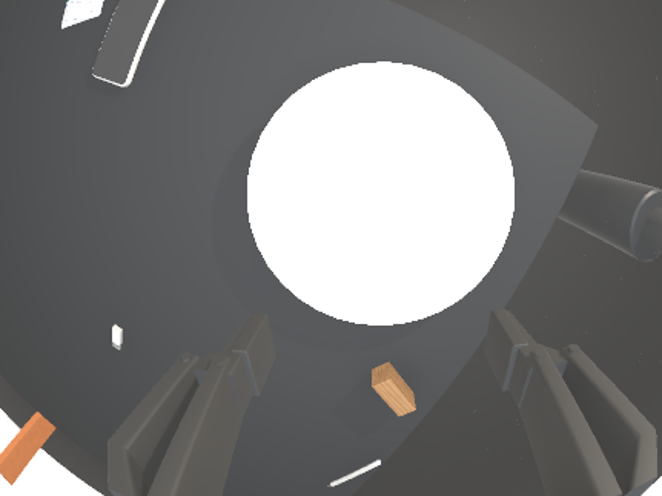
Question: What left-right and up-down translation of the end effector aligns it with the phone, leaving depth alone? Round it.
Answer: 10 inches to the left and 9 inches up should do it.

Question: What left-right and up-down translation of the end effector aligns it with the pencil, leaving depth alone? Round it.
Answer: 1 inch to the left and 15 inches down should do it.

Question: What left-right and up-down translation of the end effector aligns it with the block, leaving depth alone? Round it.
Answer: 1 inch to the right and 6 inches down should do it.

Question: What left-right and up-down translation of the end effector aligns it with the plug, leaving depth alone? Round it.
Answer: 14 inches to the left and 5 inches down should do it.

